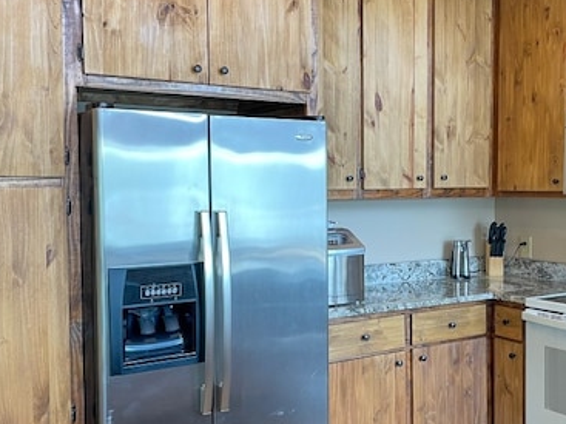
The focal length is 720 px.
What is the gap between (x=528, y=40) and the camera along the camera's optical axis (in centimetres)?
375

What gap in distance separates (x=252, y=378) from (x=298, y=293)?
14.2 inches

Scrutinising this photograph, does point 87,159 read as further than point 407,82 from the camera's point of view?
No

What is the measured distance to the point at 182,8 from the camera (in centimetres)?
271

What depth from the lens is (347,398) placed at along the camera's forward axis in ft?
10.4

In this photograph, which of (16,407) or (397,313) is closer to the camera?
(16,407)

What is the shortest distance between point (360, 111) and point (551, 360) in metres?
1.49

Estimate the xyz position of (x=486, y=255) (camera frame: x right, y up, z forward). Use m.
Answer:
(1.24, -0.26, 4.29)

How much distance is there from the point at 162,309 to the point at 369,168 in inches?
54.6

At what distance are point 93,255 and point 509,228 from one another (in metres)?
2.66

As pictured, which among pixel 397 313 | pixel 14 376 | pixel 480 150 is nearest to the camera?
pixel 14 376

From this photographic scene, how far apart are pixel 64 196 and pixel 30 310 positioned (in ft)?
1.30

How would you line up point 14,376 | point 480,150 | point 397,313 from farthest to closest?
point 480,150 > point 397,313 > point 14,376

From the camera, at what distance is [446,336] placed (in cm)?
344

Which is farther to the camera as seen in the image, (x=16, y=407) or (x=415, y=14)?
(x=415, y=14)

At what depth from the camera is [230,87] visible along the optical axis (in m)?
2.82

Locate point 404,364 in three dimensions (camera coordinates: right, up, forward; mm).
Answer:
(570, -715, 3314)

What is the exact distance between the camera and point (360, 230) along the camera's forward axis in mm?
3871

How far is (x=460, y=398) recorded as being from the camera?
3489 mm

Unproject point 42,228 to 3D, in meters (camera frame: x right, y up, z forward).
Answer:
(-0.79, -0.06, 2.50)

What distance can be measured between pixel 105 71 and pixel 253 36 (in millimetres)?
590

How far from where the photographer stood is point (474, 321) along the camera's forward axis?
3519 millimetres

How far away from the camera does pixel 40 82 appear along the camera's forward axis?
98.6 inches
